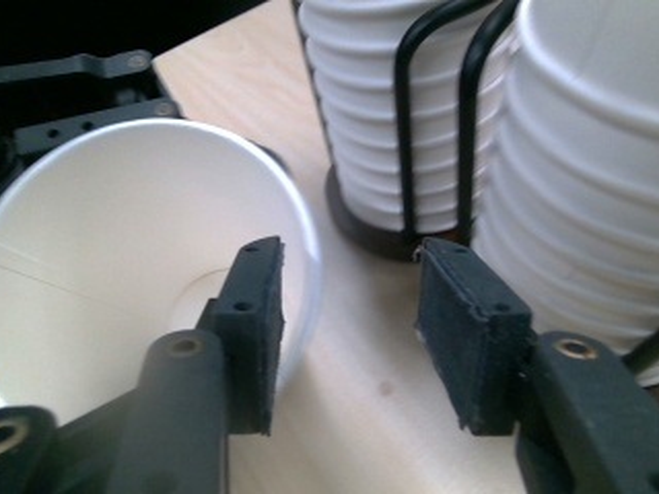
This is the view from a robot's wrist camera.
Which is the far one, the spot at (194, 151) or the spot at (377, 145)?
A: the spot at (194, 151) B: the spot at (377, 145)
B
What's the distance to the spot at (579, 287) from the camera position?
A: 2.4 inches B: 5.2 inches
B
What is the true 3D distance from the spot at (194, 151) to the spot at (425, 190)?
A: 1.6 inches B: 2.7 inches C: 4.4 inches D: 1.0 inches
C
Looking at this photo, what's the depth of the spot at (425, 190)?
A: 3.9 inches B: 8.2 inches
B
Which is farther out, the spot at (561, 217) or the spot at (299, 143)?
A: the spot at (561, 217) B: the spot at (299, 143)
B
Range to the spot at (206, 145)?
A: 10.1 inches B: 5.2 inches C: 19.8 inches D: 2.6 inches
B
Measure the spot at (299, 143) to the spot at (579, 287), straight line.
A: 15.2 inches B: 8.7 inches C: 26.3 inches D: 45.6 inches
B
